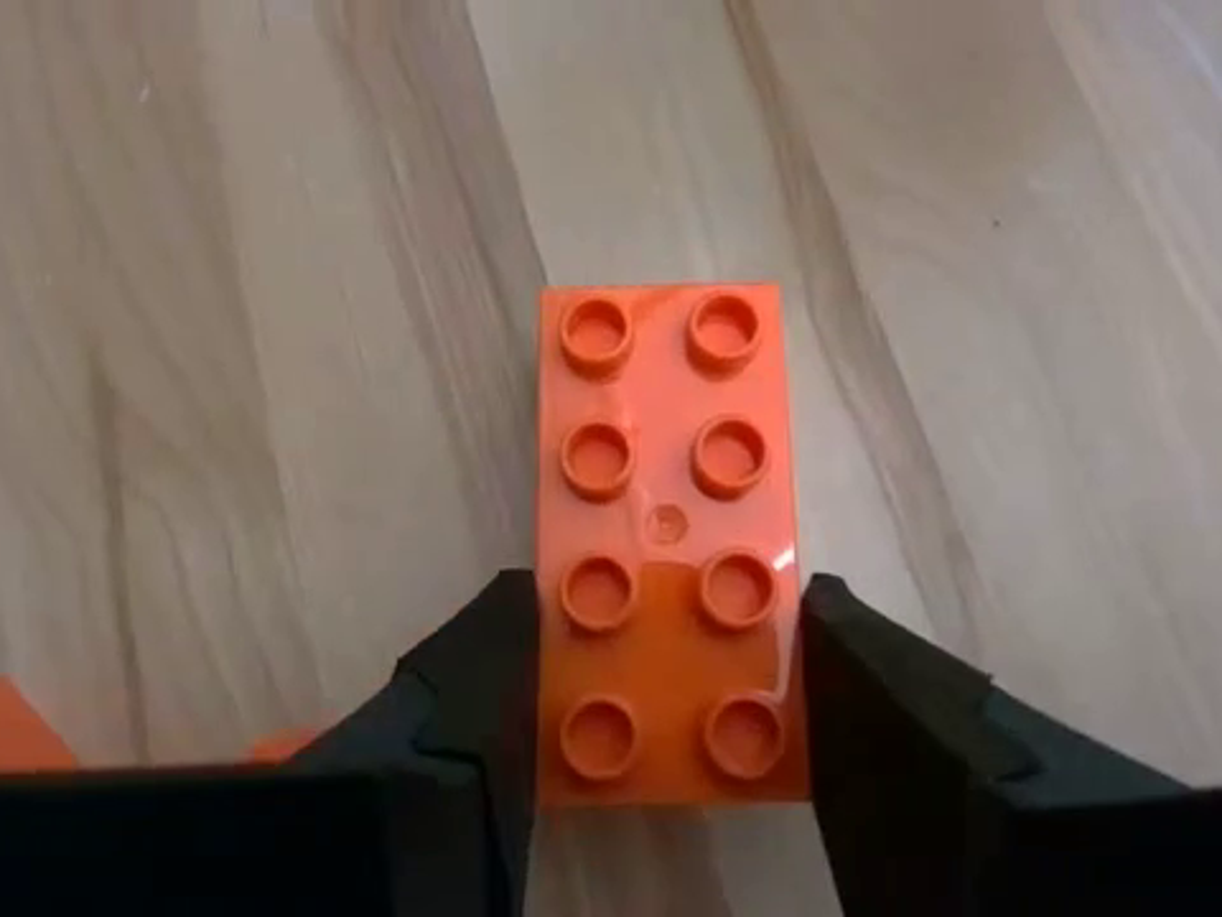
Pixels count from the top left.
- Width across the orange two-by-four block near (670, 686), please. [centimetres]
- 3.0 centimetres
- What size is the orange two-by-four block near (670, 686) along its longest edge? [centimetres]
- 6.1 centimetres
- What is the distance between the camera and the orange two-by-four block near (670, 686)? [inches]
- 3.6 inches
